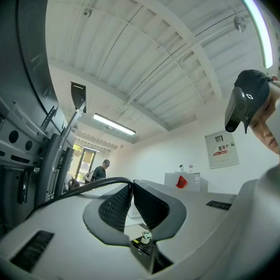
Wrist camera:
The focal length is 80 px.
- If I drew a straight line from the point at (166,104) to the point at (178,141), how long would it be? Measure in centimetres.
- 100.7cm.
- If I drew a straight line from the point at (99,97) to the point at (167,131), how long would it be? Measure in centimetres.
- 214.2cm.
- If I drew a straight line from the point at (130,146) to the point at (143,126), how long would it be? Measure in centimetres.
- 145.5cm.
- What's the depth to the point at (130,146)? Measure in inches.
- 152.6in.
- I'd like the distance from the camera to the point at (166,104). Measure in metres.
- 1.804m.
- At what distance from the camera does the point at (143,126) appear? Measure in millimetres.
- 2773mm.
